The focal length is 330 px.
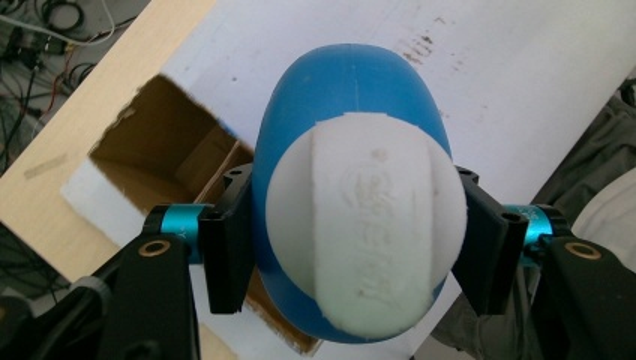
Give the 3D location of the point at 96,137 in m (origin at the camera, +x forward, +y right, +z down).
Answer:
(0.467, -0.320, -0.062)

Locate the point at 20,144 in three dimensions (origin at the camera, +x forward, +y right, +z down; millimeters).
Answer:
(1140, -1051, -125)

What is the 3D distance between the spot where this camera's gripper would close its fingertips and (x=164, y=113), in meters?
0.28

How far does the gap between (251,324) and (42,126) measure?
119.8 centimetres

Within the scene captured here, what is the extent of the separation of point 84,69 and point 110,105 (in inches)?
36.43

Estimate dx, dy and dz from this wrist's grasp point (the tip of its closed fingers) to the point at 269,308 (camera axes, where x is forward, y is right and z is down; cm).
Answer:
(16.5, -5.2, 10.2)

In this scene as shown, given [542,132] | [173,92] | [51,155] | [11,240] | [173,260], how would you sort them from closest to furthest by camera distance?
[173,260] → [173,92] → [542,132] → [51,155] → [11,240]

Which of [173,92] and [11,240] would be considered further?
[11,240]

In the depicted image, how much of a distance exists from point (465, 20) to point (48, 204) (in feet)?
2.10

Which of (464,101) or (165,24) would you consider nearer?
(464,101)

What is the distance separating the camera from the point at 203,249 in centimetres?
7.7

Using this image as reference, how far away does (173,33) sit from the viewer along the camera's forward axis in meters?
0.47

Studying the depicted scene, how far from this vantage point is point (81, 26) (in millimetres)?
1175

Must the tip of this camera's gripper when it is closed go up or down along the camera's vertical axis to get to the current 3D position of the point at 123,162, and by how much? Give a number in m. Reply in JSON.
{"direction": "up", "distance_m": 0.025}

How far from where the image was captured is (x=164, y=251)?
68mm

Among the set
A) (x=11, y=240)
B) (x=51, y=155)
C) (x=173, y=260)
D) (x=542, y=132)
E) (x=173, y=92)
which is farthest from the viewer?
(x=11, y=240)

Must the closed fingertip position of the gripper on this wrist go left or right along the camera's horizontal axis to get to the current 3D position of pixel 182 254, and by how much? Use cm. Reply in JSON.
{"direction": "left", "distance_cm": 3.8}

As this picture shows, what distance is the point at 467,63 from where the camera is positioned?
1.439 ft

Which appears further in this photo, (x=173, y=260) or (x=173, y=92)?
(x=173, y=92)

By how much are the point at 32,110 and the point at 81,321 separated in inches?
58.49

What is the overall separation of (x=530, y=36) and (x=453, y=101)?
0.455 feet

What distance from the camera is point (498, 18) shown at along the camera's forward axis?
441 millimetres

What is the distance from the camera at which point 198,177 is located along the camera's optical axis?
0.43 metres

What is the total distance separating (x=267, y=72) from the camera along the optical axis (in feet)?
1.46

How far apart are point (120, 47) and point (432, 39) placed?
44.8 cm

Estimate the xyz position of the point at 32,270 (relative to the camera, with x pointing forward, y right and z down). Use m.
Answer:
(1.076, -0.952, 0.302)

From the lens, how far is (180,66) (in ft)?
1.47
